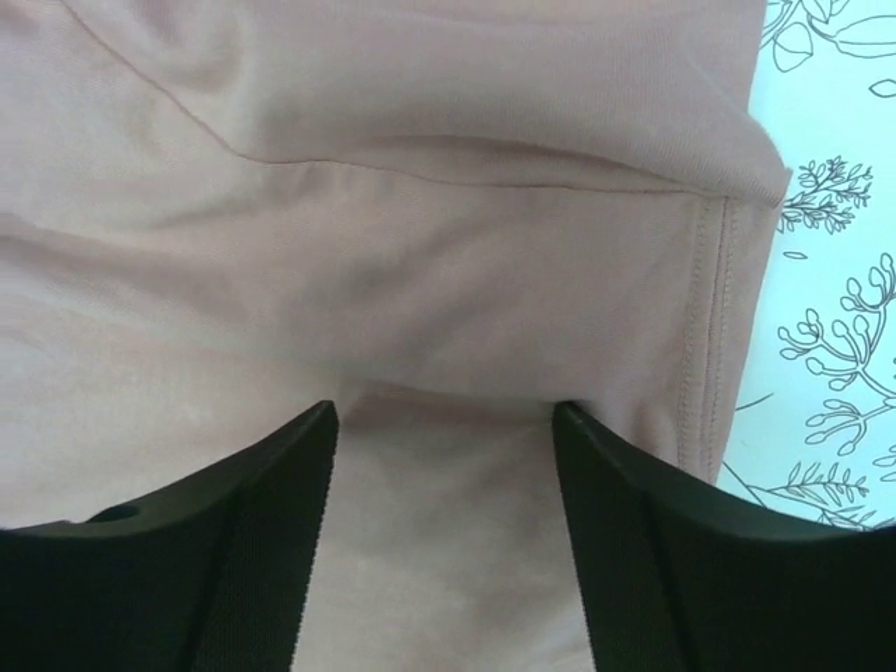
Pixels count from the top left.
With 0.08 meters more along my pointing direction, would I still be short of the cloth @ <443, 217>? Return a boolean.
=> False
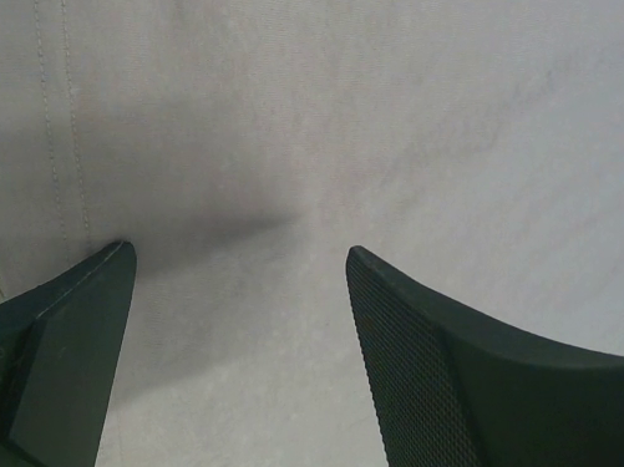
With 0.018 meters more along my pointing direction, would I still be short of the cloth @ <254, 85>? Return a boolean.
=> True
